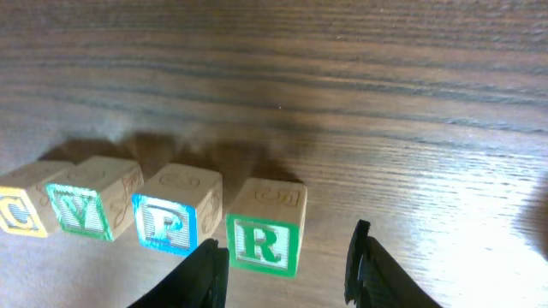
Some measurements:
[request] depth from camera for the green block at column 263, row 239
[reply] 11.2 cm
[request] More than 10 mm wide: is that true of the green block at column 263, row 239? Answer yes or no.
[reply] yes
